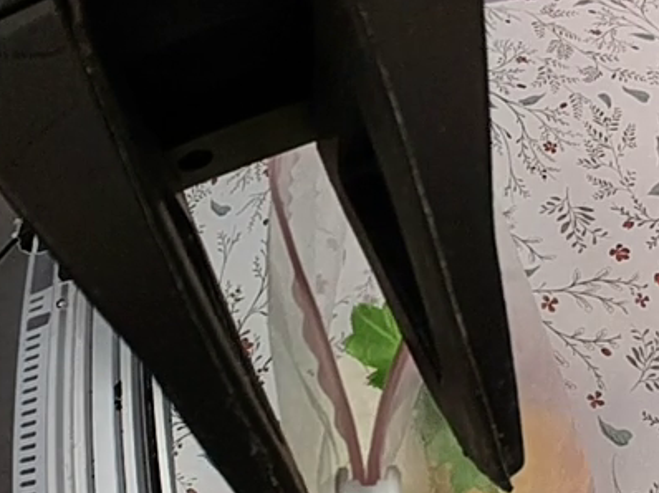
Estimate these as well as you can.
[request] depth from camera for the spot at pixel (461, 240)
A) 1.5in
B) 2.6in
[reply] B
[request] the spot at pixel (138, 313) vs the spot at pixel (227, 285), which is further away
A) the spot at pixel (227, 285)
B) the spot at pixel (138, 313)
[reply] A
[request] does the spot at pixel (230, 442) exceed 1.5in in distance from the camera
A) Yes
B) No
[reply] A
[request] Give me the depth of the spot at pixel (436, 146).
A) 1.3in
B) 0.6in
C) 2.6in
[reply] C
